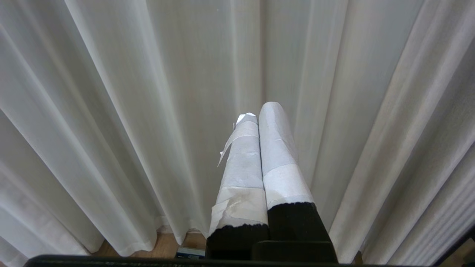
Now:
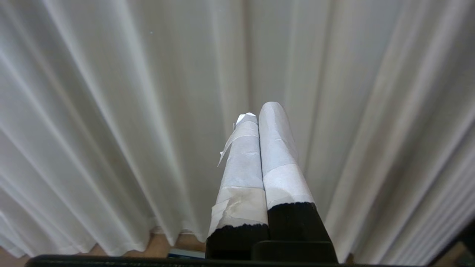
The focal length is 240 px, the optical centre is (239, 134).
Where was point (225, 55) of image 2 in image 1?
[240, 54]
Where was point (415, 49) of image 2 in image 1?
[432, 48]
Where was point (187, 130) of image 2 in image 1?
[199, 130]
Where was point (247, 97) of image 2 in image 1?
[261, 96]
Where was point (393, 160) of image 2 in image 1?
[407, 158]
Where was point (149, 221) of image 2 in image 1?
[156, 220]
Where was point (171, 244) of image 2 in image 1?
[179, 243]
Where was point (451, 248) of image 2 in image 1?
[460, 246]
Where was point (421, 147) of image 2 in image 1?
[435, 146]
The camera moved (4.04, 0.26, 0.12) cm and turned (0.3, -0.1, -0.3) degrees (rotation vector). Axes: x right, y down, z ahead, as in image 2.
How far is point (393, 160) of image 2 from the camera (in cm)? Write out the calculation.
Same point in image 1: (407, 158)
Lens distortion: small
Corrected for the turn = (407, 158) rotated by (-0.3, 0.1, 0.3) degrees = (408, 160)
Disparity in x = 408 - 393 = 15 px
Pixels from centre = 408 - 239 = 169 px
Depth = (focal length * move right - pixels from centre * move ahead) / disparity = (240 * 4.04 - 169 * 0.12) / 15 = (969.6 - 20.28) / 15 = 949.32 / 15 = 63.3 cm
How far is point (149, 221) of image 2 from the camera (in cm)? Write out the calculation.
Same point in image 1: (156, 220)
Lens distortion: small
Corrected for the turn = (156, 220) rotated by (-0.3, 0.1, 0.3) degrees = (156, 221)
Disparity in x = 156 - 149 = 7 px, too small to triangulate
Depth ~ 120.8 cm
